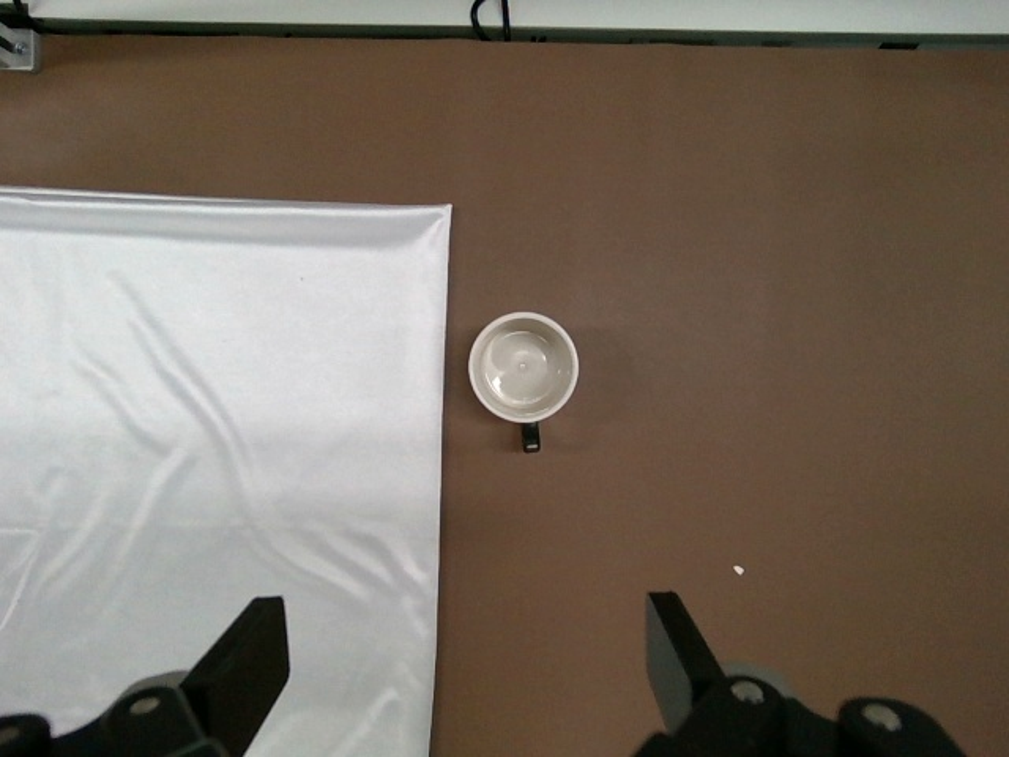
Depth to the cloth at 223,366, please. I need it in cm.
Estimated at 61.3 centimetres.
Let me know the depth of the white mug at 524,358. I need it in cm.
It's about 60.7 centimetres away.
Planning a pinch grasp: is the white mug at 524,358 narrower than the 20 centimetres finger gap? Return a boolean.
True
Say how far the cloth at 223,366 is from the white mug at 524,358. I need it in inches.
roughly 12.0 inches
